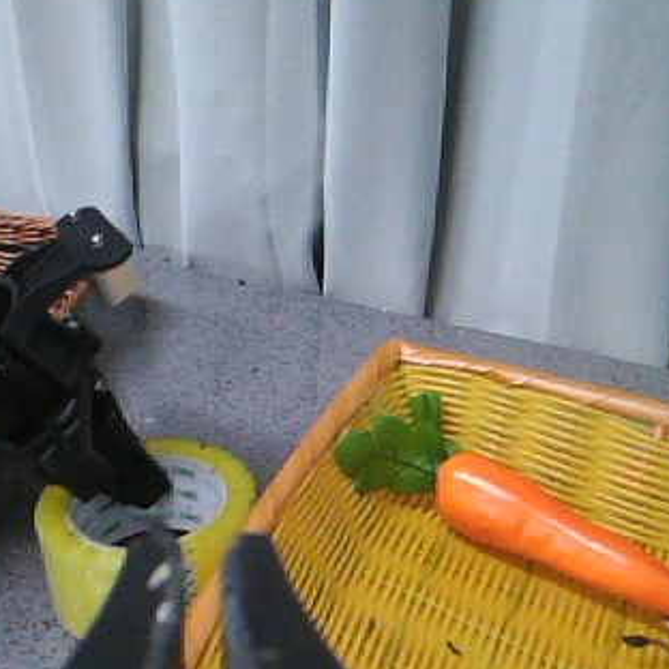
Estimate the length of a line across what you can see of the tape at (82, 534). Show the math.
Actual size ≈ 11.2 cm
Edges: (44, 563), (257, 489)
Size in the image = √((257 − 44)² + (563 − 489)²) = 225 px
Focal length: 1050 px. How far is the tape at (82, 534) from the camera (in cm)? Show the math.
Distance from the camera = focal length × actual size ÷ size in the image = 1050 × 11.2 ÷ 225 = 52.3 cm
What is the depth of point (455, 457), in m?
0.560
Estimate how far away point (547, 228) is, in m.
0.683
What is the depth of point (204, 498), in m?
0.533
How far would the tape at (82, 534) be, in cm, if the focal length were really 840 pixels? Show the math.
Distance from the camera = focal length × actual size ÷ size in the image = 840 × 11.2 ÷ 225 = 41.8 cm
